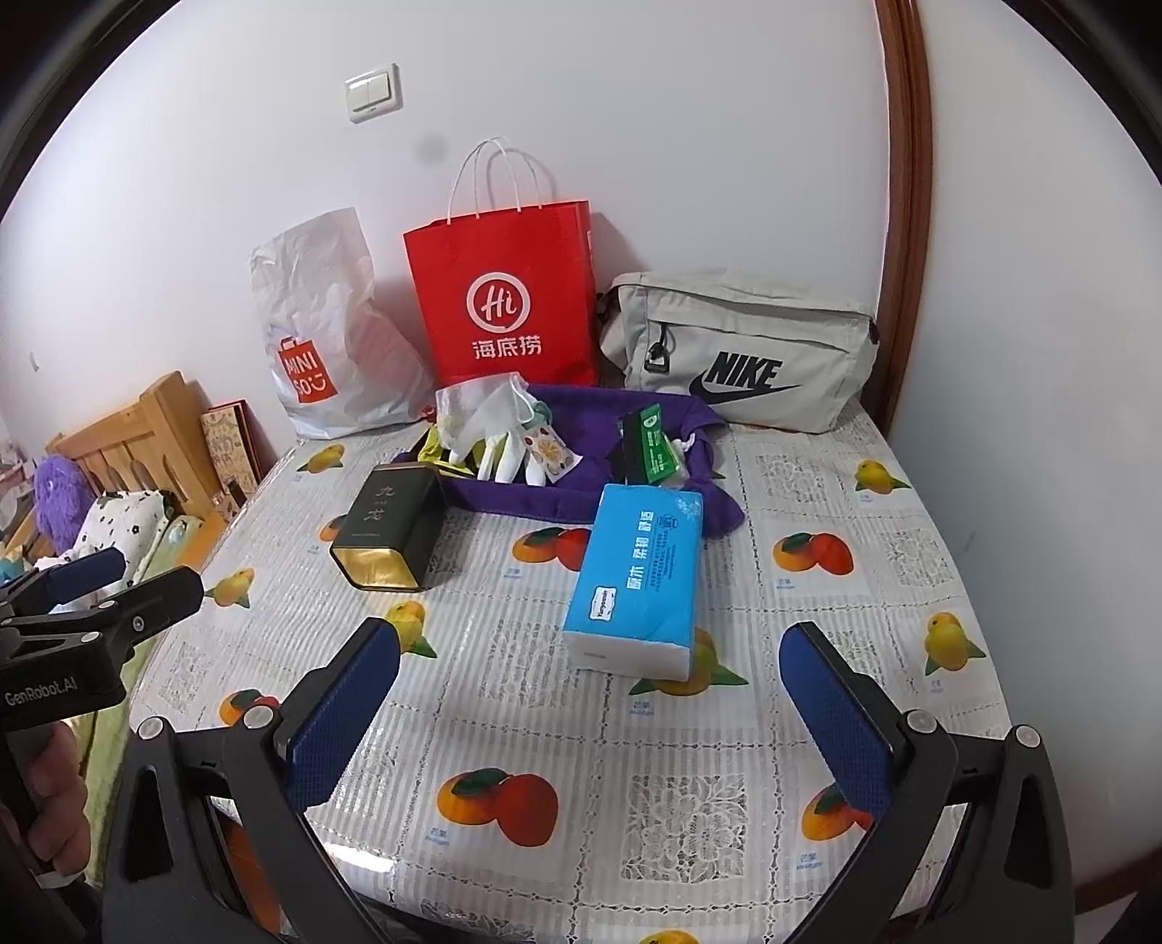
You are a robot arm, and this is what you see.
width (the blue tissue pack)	85 millimeters
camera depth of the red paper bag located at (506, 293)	526 millimeters
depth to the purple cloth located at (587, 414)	586 millimeters
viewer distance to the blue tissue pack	297 millimeters
